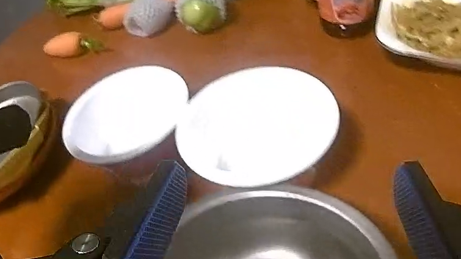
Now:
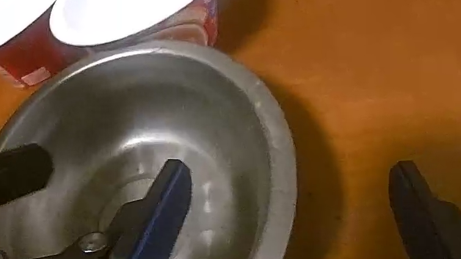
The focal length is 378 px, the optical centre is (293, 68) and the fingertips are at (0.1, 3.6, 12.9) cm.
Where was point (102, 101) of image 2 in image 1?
[233, 228]
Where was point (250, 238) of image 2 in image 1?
out of view
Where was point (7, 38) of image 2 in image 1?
[129, 154]
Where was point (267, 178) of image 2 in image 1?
out of view
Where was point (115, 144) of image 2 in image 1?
out of view
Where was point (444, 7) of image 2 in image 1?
out of view
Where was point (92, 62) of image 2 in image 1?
[227, 197]
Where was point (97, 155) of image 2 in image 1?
out of view
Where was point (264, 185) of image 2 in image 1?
out of view
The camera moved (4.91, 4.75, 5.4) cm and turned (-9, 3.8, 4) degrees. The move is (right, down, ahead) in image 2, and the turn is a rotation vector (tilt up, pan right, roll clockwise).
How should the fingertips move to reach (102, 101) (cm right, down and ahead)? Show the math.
Same point in image 1: (233, 228)
Lens distortion: too large to triangulate
Estimated depth ≈ 16.7 cm
Right of the camera ≈ -9.3 cm
Down from the camera ≈ 1.6 cm
Offset = (right, down, depth) − fingertips = (-9.3, 1.6, 16.7) − (0.1, 3.6, 12.9) = (-9.4, -2.0, 3.8) cm
If I closed now, would that point be between the fingertips? no
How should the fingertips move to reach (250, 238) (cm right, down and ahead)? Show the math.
Same point in image 1: out of view, so can't triangulate
Estimated depth ≈ 13.7 cm
Right of the camera ≈ -1.7 cm
Down from the camera ≈ 6.7 cm
Offset = (right, down, depth) − fingertips = (-1.7, 6.7, 13.7) − (0.1, 3.6, 12.9) = (-1.8, 3.1, 0.8) cm
If I closed now, would that point be between the fingertips? no
